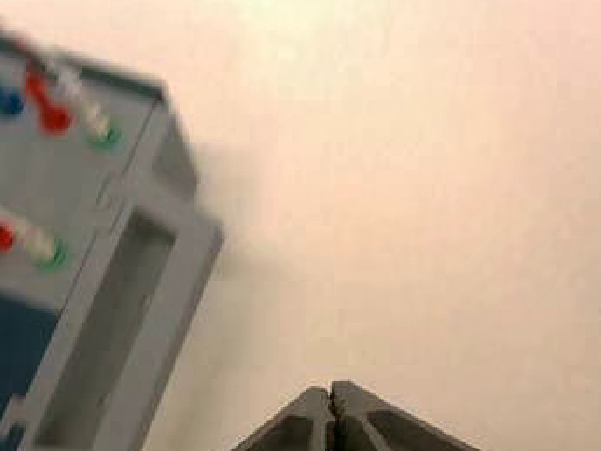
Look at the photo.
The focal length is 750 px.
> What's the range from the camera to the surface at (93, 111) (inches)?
12.2 in.
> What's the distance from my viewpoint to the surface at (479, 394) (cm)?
36.6 cm.
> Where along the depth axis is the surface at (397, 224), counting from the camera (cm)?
39.7 cm.
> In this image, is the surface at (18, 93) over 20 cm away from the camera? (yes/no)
Yes.
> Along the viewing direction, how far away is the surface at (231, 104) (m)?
0.424 m.
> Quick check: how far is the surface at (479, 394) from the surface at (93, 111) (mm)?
226 mm.
